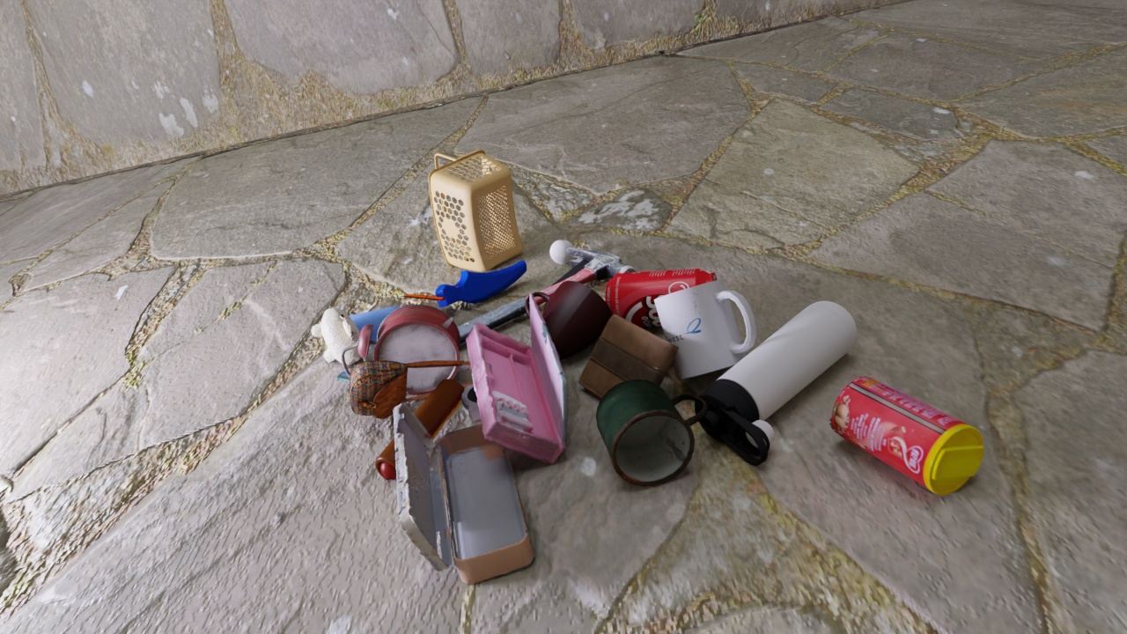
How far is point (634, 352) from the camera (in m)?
0.93
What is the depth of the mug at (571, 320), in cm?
106.9
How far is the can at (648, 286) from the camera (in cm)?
108.2
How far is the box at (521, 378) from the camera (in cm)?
94.2
